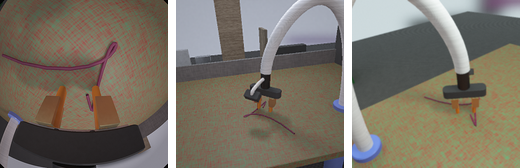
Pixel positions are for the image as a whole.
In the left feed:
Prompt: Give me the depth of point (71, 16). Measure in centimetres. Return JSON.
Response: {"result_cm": 6.9}

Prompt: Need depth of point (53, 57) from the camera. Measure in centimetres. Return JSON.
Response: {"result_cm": 10.1}

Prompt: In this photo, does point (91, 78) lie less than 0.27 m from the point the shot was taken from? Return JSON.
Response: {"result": true}

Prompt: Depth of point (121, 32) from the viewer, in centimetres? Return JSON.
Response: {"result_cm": 8.3}

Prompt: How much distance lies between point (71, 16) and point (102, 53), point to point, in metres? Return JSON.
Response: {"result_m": 0.076}

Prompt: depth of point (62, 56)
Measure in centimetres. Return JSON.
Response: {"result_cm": 10.1}

